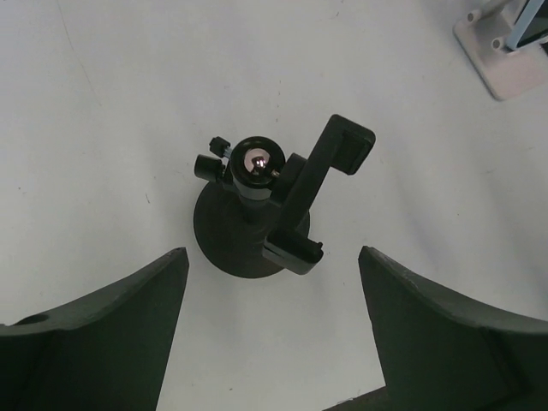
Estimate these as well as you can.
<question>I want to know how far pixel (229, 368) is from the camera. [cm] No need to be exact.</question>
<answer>About 30 centimetres.</answer>
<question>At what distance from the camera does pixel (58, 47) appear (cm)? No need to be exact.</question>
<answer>About 36 centimetres.</answer>
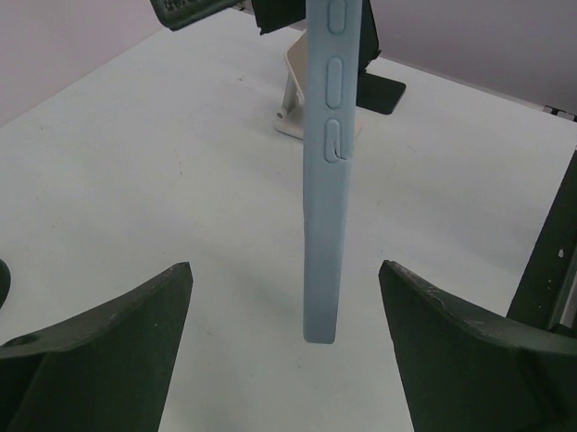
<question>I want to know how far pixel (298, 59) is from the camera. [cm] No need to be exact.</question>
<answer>About 41 centimetres.</answer>
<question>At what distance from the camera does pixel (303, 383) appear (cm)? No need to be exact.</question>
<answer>About 32 centimetres.</answer>
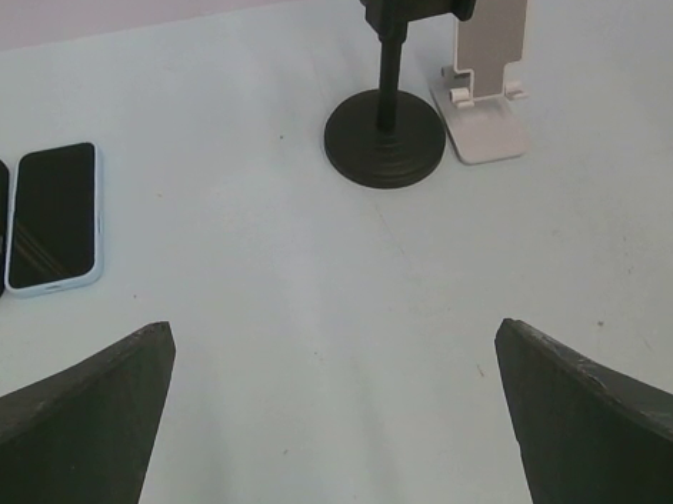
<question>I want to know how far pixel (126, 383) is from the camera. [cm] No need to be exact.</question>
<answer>About 12 centimetres.</answer>
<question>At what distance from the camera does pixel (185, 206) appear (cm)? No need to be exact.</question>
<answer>About 49 centimetres.</answer>
